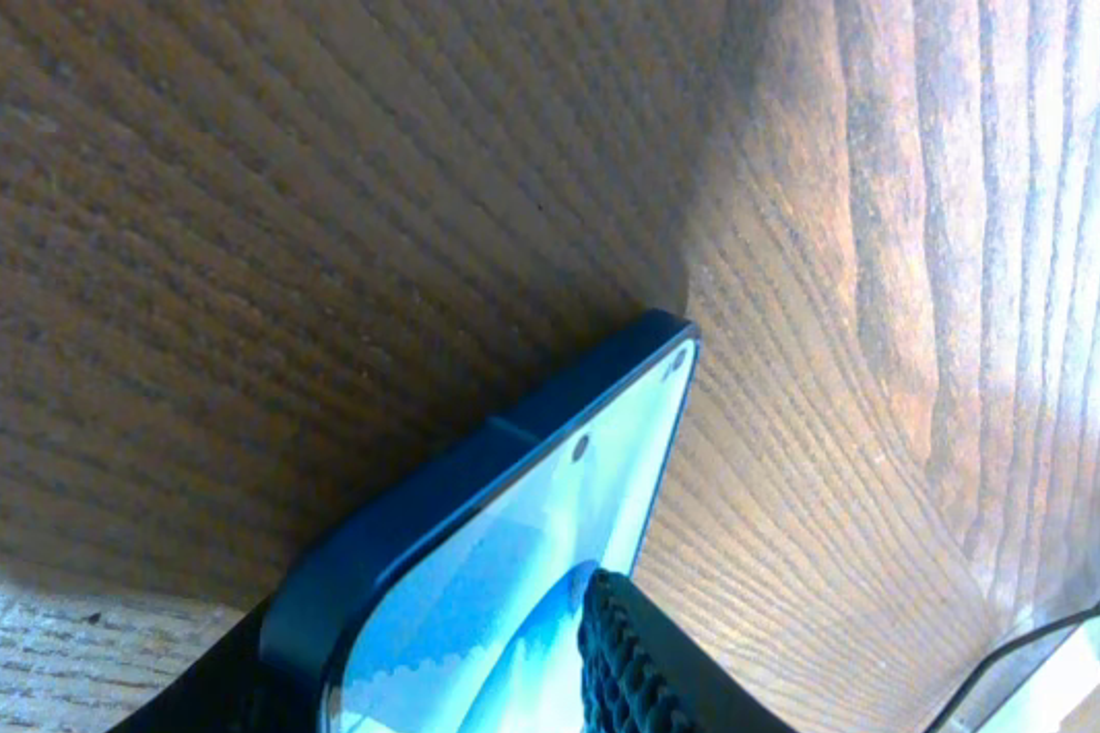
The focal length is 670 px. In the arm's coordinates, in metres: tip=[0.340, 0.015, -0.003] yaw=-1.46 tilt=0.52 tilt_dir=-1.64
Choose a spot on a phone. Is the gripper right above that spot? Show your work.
Phone: pixel (422, 620)
Where the gripper would land: (449, 609)
Error right in the image ≈ -0.009 m
Error up in the image ≈ 0.013 m
Image right, in the arm's axes = (cos(yaw), sin(yaw)) = (cos(-1.46), sin(-1.46)) = (0.111, -0.994)
Image up, in the arm's axes = (-sin(yaw), cos(yaw)) = (0.994, 0.111)
Move = error right × image right + error up × image up = -0.009 × (0.111, -0.994) + 0.013 × (0.994, 0.111) = (0.012, 0.010) m
New position = tip + move = (0.340, 0.015) + (0.012, 0.010) = (0.352, 0.025) m
Distance to move = √(0.012² + 0.010²) = 0.016 m
Lined up (within 0.02 m)? 0.016 < 0.02, so yes
